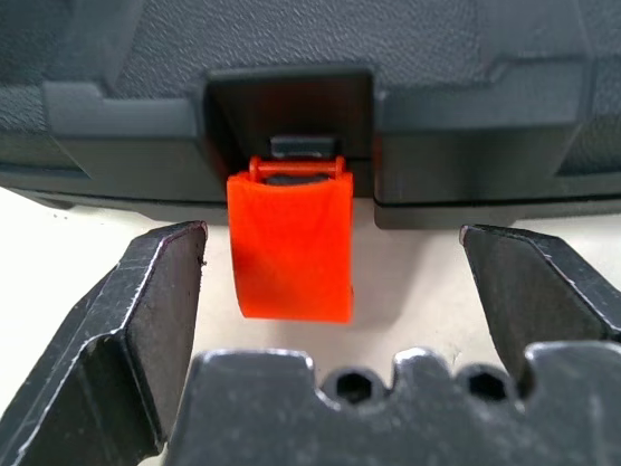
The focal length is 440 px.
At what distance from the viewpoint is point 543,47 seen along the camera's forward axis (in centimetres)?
7.8

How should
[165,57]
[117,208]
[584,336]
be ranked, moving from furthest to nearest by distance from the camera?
1. [117,208]
2. [165,57]
3. [584,336]

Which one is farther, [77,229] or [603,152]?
[77,229]

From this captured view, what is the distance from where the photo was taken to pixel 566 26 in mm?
78

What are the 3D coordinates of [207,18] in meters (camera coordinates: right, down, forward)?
(-0.021, -0.044, 0.089)

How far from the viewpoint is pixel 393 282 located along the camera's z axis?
0.130 m

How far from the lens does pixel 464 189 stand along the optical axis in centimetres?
10.3

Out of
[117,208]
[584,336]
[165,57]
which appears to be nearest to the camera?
[584,336]

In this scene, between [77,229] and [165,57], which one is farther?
[77,229]

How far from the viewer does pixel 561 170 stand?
9.4 cm

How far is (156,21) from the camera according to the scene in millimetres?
91

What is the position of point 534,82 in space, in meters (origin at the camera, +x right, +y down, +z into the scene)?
(0.040, -0.027, 0.077)

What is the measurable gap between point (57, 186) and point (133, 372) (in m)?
0.082

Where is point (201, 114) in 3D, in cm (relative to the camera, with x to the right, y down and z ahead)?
(-2.2, -2.4, 8.7)

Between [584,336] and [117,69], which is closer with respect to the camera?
[584,336]

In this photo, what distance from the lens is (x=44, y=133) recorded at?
0.094 metres

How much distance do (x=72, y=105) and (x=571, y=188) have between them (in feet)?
0.358

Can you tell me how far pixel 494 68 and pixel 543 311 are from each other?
4.3 cm

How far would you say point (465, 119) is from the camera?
0.079m

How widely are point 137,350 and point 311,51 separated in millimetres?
61

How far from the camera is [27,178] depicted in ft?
0.390

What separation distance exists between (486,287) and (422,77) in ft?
0.151

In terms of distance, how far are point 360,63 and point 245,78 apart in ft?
0.073
